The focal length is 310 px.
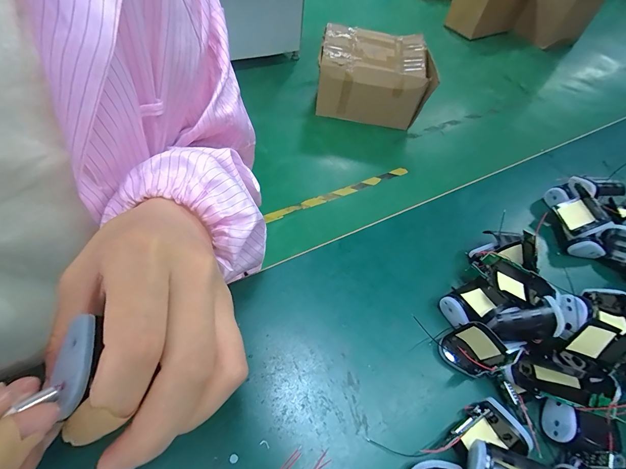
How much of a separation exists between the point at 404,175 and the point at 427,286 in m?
1.266

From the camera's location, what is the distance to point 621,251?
11.93 inches

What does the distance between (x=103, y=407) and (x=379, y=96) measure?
5.601 feet

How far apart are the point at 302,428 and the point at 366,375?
59mm

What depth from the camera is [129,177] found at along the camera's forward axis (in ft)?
0.621

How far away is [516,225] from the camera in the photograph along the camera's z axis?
336 mm

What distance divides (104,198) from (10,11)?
9.7 centimetres

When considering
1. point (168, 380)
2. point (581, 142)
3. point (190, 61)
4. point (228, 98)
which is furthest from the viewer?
point (581, 142)

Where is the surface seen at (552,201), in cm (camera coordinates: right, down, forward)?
(27.0, -3.7, 34.5)

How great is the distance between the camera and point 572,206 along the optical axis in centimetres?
32.6

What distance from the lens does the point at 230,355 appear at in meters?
0.126

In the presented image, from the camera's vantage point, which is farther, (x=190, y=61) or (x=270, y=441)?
(x=190, y=61)

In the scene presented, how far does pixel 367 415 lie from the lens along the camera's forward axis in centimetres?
22.0

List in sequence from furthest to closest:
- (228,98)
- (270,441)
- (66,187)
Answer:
1. (228,98)
2. (270,441)
3. (66,187)

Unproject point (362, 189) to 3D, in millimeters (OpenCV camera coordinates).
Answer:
(228, -208, 1406)

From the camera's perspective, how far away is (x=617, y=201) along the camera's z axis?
348mm

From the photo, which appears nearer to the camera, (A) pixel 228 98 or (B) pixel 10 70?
(B) pixel 10 70

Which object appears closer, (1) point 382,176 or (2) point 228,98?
(2) point 228,98

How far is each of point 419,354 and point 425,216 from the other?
14.8 centimetres

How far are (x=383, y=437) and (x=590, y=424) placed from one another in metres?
0.164

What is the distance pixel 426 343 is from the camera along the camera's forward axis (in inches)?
9.92

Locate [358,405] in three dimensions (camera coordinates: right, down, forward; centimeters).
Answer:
(3.3, 12.4, 22.3)

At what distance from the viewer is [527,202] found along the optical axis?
1.146 feet
